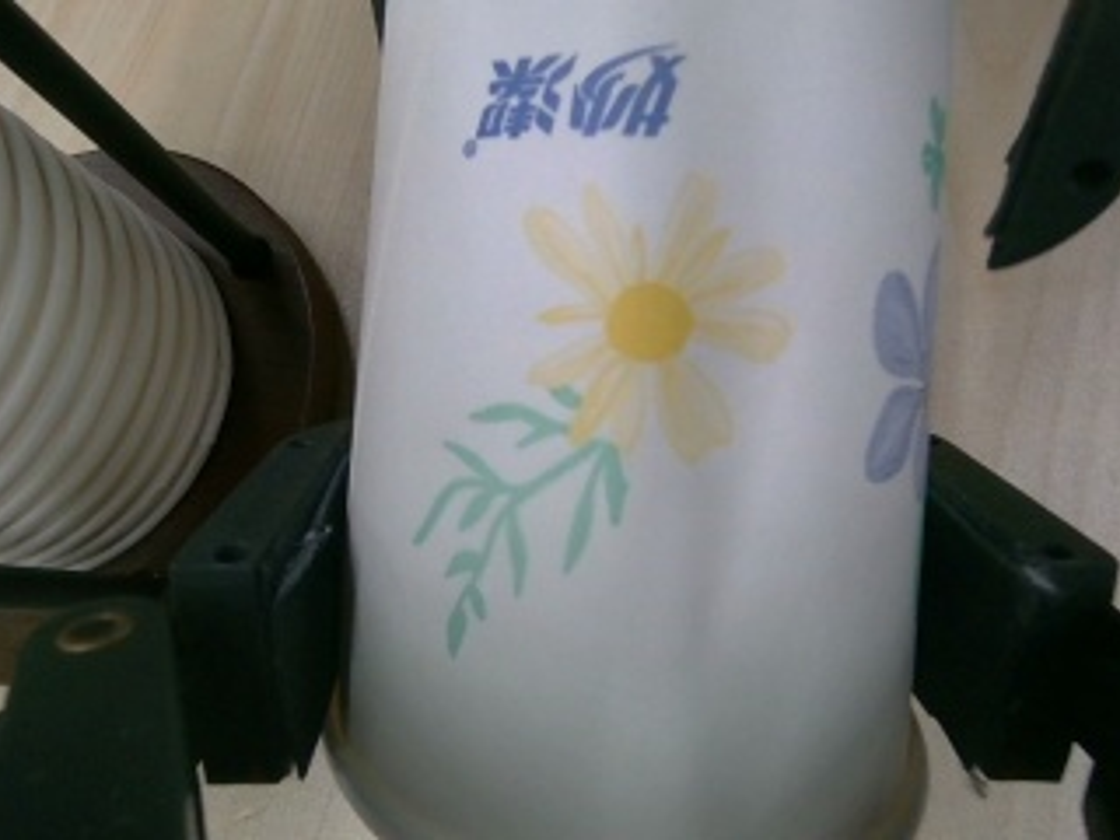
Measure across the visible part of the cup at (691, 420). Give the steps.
Physical span ≈ 4.4 cm
Opposite edges: (359, 409), (926, 428)
Span in the image = √((926 − 359)² + (428 − 409)²) = 567 px
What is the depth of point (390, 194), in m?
0.060
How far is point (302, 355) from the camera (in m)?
0.137
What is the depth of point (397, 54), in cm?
6.0
